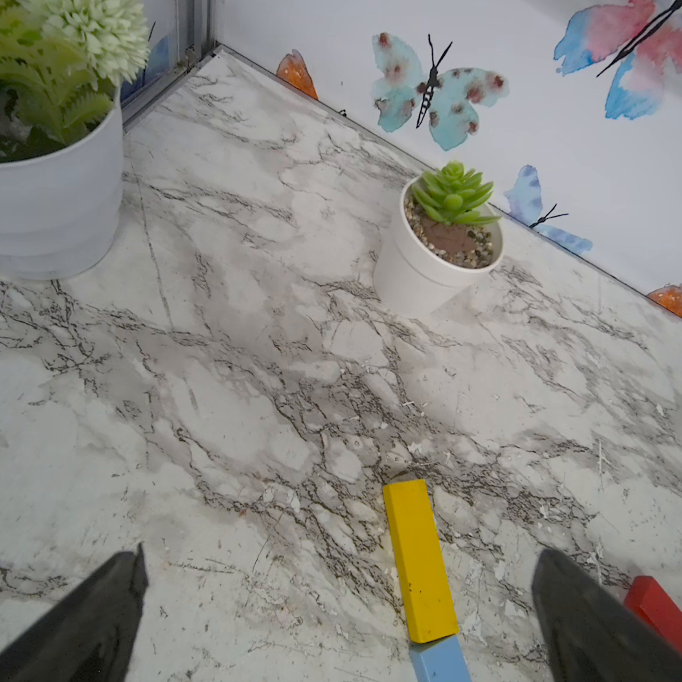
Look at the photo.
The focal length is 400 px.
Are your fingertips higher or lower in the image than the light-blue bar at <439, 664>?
Higher
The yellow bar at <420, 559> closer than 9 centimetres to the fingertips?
No
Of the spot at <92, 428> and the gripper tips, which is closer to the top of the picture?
The spot at <92, 428>
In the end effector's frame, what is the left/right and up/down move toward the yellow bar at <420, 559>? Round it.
6 centimetres to the right; 16 centimetres down
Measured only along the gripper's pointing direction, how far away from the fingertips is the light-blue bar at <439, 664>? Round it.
7 centimetres
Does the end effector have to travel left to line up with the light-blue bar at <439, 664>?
No
